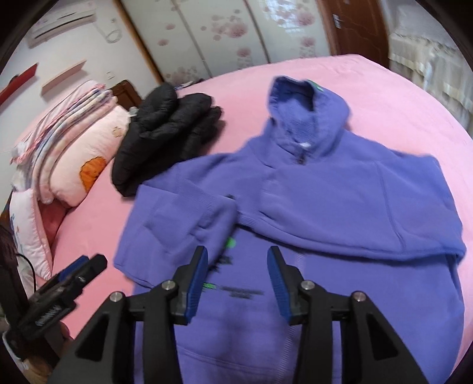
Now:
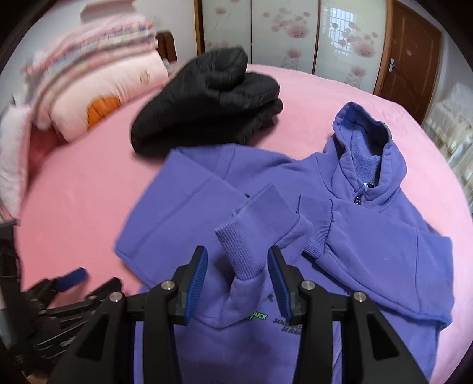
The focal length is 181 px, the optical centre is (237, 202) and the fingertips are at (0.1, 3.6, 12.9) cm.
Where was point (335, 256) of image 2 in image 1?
[270, 219]
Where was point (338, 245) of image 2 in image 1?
[270, 209]
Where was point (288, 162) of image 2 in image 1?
[226, 157]
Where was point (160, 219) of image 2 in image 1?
[135, 233]
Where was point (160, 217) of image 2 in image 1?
[135, 232]
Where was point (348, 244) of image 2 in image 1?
[282, 205]
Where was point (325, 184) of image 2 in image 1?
[261, 161]
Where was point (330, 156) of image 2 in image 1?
[263, 135]
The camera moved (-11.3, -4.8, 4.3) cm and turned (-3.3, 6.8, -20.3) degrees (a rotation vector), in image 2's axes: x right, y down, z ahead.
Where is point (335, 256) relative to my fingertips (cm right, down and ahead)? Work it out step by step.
Same point in image 1: (270, 219)
Lens distortion: too large to triangulate
Depth by eye ≈ 19.0 cm
Right of the camera ≈ 12.0 cm
Down from the camera ≈ 6.6 cm
From the fingertips = (right, down, depth) - fingertips = (12.0, 6.6, 19.0) - (0.1, 3.6, 12.9) = (11.9, 3.0, 6.1) cm
Would the fingertips close on that exact spot? no
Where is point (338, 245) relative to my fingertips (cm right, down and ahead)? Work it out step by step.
Same point in image 1: (270, 209)
Lens distortion: too large to triangulate
Depth by eye ≈ 19.3 cm
Right of the camera ≈ 12.5 cm
Down from the camera ≈ 5.4 cm
From the fingertips = (right, down, depth) - fingertips = (12.5, 5.4, 19.3) - (0.1, 3.6, 12.9) = (12.4, 1.8, 6.4) cm
Would the fingertips close on that exact spot? no
